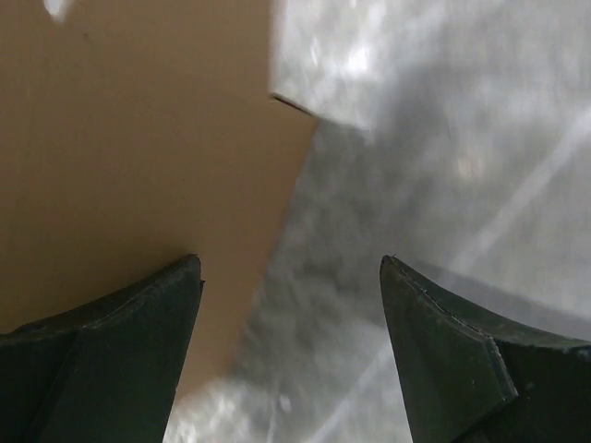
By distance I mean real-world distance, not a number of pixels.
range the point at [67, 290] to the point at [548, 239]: 169 mm
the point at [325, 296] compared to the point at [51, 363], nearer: the point at [51, 363]
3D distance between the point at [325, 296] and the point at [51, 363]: 146 mm
